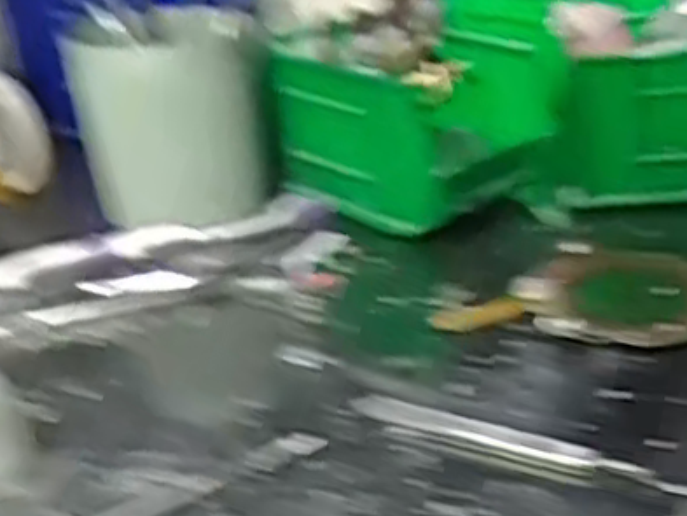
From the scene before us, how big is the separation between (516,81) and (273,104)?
0.445 feet

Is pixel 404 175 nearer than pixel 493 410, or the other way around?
pixel 493 410

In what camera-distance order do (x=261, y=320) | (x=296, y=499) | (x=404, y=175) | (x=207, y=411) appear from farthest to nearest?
(x=404, y=175) → (x=261, y=320) → (x=207, y=411) → (x=296, y=499)

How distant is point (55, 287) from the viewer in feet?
2.011

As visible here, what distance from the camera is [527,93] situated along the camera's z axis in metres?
0.630

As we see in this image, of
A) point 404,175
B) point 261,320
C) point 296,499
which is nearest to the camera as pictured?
point 296,499

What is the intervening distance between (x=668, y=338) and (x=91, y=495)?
244 mm

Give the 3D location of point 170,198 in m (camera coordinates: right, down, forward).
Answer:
(-0.092, -0.031, 0.633)

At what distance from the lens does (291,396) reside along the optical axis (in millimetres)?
480

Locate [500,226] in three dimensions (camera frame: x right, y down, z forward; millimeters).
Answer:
(83, -17, 597)

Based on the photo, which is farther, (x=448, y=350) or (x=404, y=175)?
(x=404, y=175)

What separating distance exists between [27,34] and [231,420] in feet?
1.418

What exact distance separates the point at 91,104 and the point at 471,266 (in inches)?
8.68

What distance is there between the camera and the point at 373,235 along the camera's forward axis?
0.622m

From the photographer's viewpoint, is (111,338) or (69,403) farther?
(111,338)

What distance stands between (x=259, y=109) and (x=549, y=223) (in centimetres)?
17.0

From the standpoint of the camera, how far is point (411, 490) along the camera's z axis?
0.407 meters

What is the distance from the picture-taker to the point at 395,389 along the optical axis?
47.1 cm

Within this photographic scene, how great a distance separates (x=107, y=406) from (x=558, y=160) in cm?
27.4

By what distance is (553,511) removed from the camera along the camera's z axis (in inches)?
15.12

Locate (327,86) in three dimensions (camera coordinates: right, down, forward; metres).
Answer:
(-0.008, -0.092, 0.632)

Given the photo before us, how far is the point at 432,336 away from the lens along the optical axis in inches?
20.26

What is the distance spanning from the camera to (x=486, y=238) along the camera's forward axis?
0.591 meters
